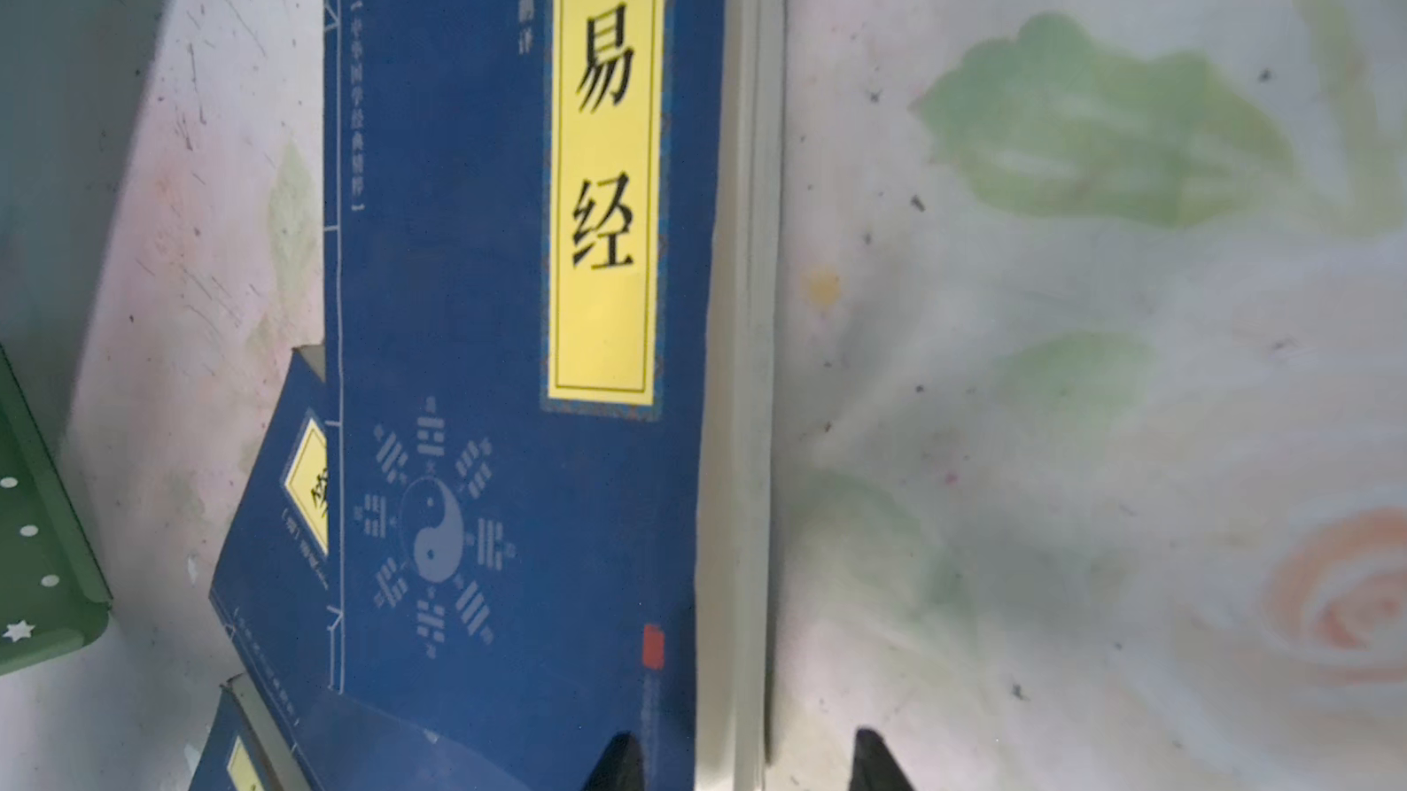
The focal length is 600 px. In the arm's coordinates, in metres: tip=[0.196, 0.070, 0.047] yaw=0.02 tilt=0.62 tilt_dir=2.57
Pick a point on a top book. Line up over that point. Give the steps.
Top book: at (554, 26)
Going straight down, the gripper lands at: (817, 657)
Offset right in the image ≈ -0.050 m
Offset up in the image ≈ 0.119 m
Image right, in the arm's axes = (cos(yaw), sin(yaw)) = (cos(0.02), sin(0.02)) = (1.000, 0.020)
Image up, in the arm's axes = (-sin(yaw), cos(yaw)) = (-0.020, 1.000)
Move = offset right * image right + offset up * image up = -0.050 * (1.000, 0.020) + 0.119 * (-0.020, 1.000) = (-0.052, 0.118) m
Target = tip + move = (0.196, 0.070) + (-0.052, 0.118) = (0.144, 0.188) m
Length of the move = sqrt((-0.052)^2 + 0.118^2) = 0.129 m
Lined up before moving (within 0.02 m)? 0.129 >= 0.02, so no
